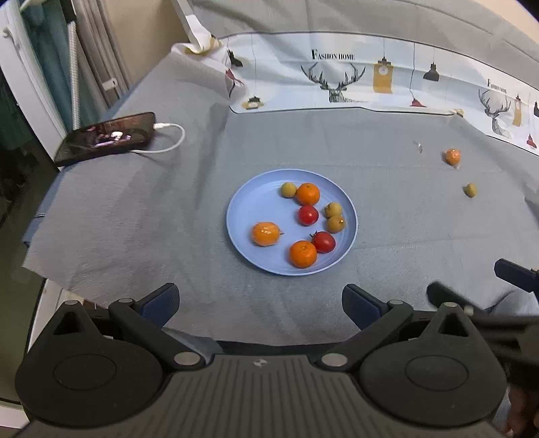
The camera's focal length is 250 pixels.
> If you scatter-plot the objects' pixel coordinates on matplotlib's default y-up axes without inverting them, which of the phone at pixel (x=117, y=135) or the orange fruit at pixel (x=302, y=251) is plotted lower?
the phone
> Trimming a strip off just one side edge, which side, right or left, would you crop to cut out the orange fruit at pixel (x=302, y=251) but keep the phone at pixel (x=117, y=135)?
right
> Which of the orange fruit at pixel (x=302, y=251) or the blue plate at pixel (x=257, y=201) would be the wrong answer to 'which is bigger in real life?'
the orange fruit
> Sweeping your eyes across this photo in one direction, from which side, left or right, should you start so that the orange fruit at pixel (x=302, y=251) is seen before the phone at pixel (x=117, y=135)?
right
